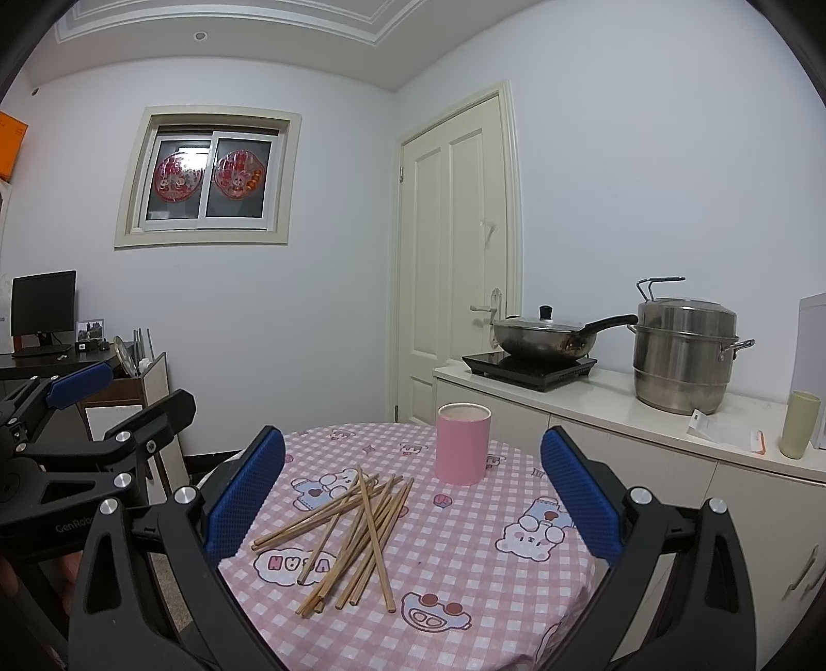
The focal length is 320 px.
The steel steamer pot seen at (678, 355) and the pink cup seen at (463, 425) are 47.5 cm apart.
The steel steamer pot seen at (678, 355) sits 47.6 cm from the camera.
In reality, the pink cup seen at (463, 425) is 7.5 cm wide.
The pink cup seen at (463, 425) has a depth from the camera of 42.2 cm.
